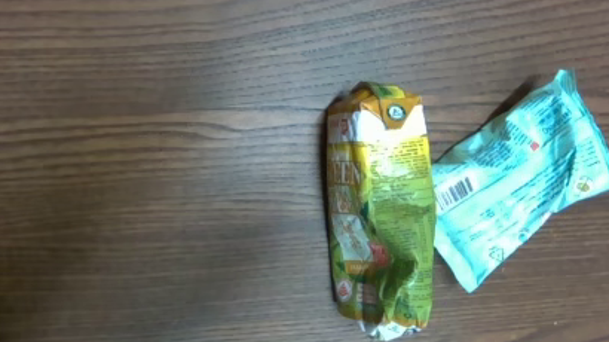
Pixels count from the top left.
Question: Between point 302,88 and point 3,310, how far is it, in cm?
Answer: 22.6

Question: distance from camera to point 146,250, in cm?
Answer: 29.0

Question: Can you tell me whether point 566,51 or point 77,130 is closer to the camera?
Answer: point 77,130

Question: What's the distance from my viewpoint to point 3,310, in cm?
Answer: 27.7

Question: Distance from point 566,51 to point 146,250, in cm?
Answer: 30.1

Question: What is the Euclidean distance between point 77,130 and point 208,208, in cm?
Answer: 8.9

